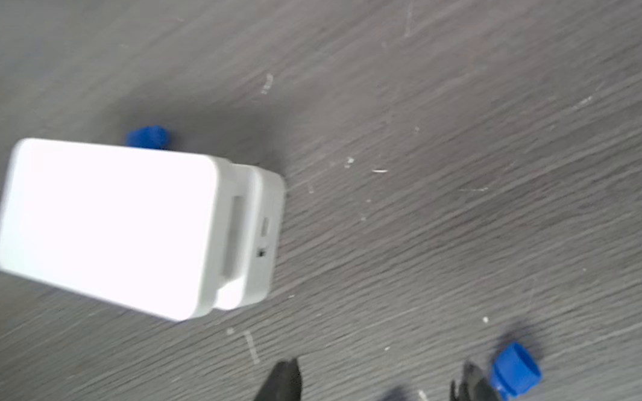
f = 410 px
[INFO] the surface at <507, 368> z distance from camera: 162 millimetres
[INFO] depth of the surface at <383, 32>: 213 millimetres
[INFO] camera-to-surface at <590, 374> distance: 154 millimetres
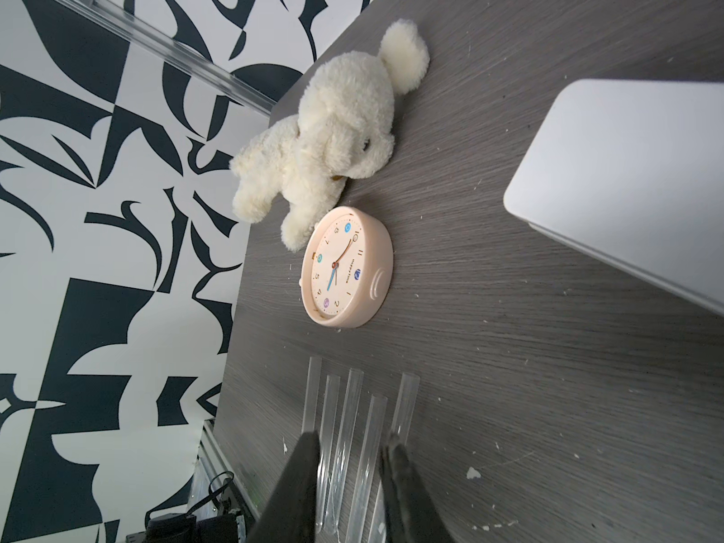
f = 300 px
[INFO] the surface at <273, 290> z distance from camera: 528 millimetres
[INFO] depth of the surface at <671, 256>: 117 millimetres
[INFO] camera-to-surface at <232, 339> distance: 649 millimetres
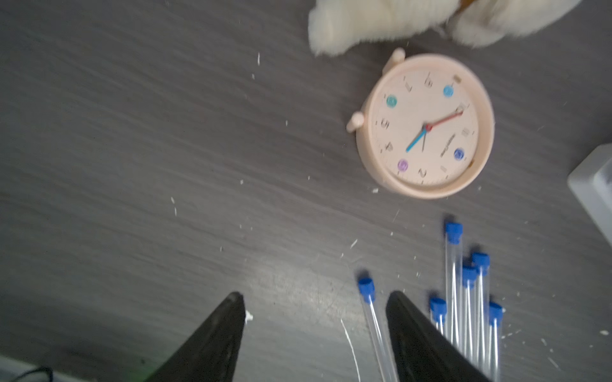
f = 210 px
[INFO] the surface at <109, 81> z distance from camera: 193 millimetres
[INFO] depth of the surface at <240, 16>: 203 millimetres
[INFO] camera-to-surface at <192, 198> distance: 198 millimetres
